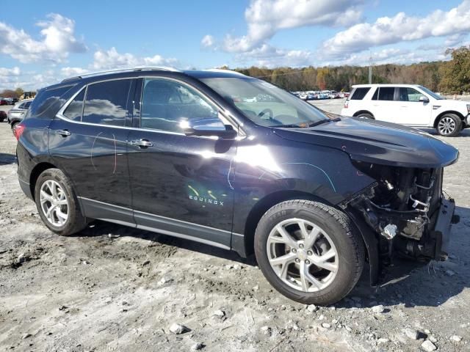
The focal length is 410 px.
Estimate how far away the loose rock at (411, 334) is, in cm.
281.1
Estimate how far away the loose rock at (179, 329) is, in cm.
291.0
